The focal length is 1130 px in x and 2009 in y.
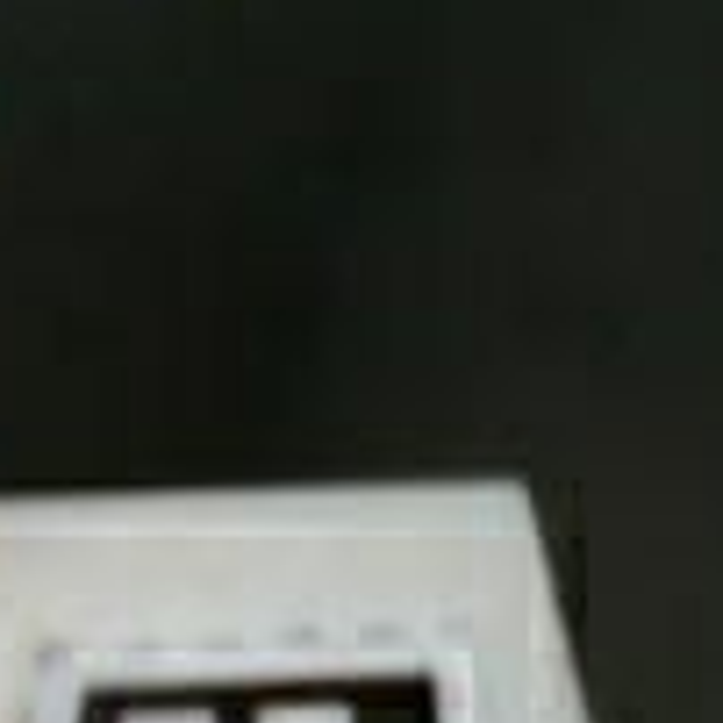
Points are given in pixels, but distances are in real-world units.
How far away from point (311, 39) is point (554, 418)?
0.036 metres

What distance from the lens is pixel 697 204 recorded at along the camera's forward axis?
125 millimetres

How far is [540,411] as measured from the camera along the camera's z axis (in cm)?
12.8

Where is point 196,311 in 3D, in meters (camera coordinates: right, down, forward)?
(-0.018, -0.003, 0.126)

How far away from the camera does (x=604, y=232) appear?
125 mm

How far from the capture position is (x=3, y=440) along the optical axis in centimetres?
12.8

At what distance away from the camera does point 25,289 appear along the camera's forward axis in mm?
125

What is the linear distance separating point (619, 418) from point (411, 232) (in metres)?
0.027

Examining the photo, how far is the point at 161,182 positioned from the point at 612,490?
55mm

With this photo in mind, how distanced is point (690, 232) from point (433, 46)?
0.031 metres

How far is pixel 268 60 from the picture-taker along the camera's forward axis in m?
0.121

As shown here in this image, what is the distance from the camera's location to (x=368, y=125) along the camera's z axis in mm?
123

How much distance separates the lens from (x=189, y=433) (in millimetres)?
128

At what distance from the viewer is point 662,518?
13.1 cm

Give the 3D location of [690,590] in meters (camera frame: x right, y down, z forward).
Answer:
(0.039, 0.015, 0.132)

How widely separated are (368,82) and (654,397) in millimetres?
38

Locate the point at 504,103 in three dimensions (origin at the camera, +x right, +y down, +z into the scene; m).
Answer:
(0.015, -0.015, 0.123)

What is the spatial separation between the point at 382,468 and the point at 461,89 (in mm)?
26
